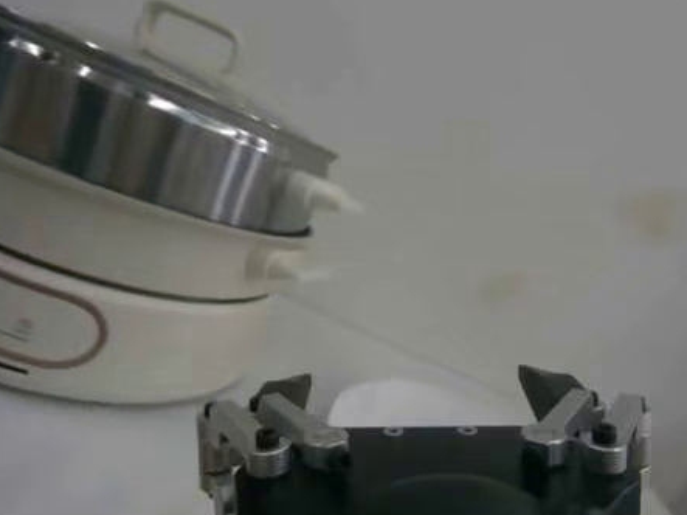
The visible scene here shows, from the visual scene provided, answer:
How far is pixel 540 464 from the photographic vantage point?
0.147m

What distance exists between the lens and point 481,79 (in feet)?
2.234

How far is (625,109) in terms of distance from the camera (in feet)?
2.120

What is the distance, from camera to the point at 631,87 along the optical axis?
25.25 inches

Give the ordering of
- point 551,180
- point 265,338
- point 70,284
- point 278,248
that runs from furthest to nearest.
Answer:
point 551,180
point 265,338
point 278,248
point 70,284

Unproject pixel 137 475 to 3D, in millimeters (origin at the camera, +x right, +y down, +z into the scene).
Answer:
(-123, 132, 319)

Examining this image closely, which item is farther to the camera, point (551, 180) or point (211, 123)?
point (551, 180)

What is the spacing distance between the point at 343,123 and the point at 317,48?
111mm

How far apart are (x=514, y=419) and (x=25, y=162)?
58.3 centimetres

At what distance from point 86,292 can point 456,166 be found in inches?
20.00

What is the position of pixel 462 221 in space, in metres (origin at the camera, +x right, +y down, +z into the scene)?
(0.169, -0.051, 0.706)

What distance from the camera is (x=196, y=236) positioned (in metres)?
0.341

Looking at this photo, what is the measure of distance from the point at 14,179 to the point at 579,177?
2.056 feet

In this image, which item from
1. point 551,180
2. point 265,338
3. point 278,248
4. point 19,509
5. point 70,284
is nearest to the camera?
point 19,509

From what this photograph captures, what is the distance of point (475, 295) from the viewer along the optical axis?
2.346 feet

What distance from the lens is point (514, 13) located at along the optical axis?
0.666 meters

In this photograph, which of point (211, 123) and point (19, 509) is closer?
point (19, 509)

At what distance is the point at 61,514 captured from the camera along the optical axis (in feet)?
0.906

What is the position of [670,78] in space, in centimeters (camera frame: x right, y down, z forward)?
(43.1, -23.6, 63.0)

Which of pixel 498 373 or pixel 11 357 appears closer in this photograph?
pixel 11 357

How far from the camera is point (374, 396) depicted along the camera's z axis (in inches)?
19.55

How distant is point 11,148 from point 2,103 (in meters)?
0.024

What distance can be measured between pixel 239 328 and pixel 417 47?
1.606 ft
